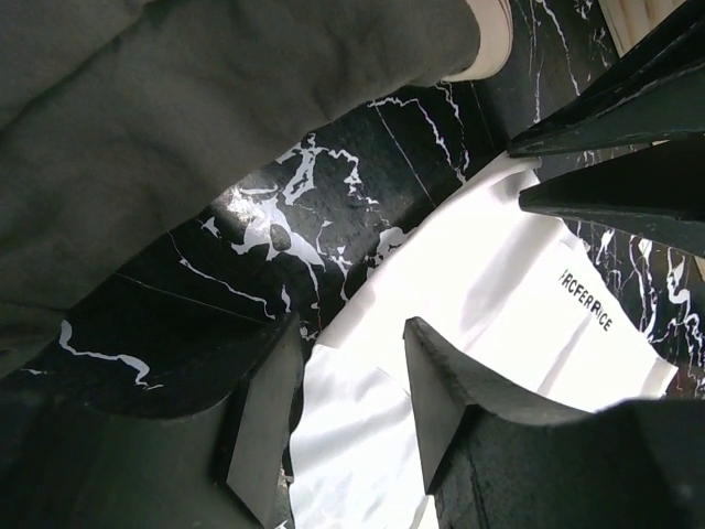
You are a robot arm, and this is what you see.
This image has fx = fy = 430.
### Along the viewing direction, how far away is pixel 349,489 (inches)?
I'd estimate 7.5in.

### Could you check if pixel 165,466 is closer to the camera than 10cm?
yep

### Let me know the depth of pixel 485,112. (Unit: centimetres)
Depth: 17.2cm.

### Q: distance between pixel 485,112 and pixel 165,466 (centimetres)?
16.7cm or so.

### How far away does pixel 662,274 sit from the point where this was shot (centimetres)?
That's 29.4cm.

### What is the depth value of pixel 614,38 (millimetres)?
The depth is 199mm.

